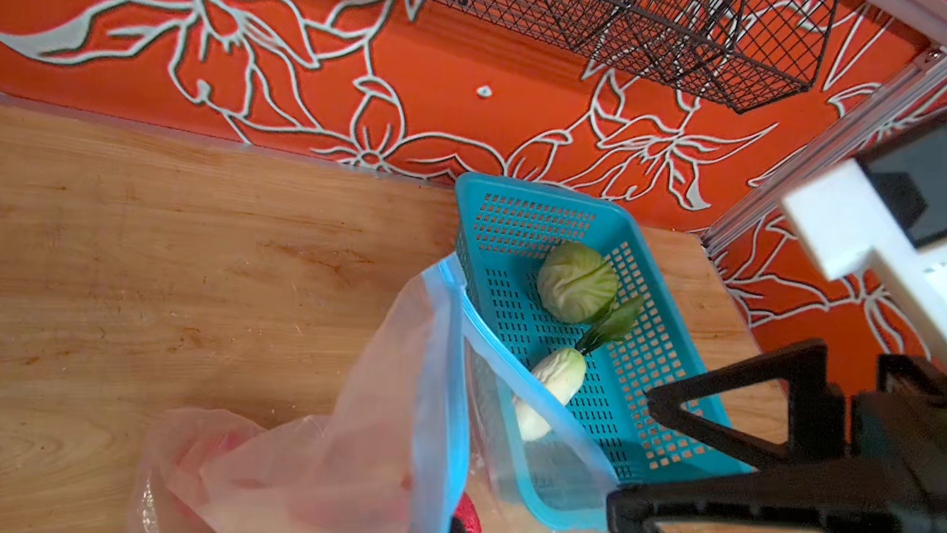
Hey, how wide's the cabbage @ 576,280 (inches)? 3.7 in.
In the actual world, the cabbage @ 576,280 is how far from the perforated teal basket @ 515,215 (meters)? 0.107 m.
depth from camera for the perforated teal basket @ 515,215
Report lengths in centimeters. 55.8 cm.
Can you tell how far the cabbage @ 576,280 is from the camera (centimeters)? 52.9 cm.
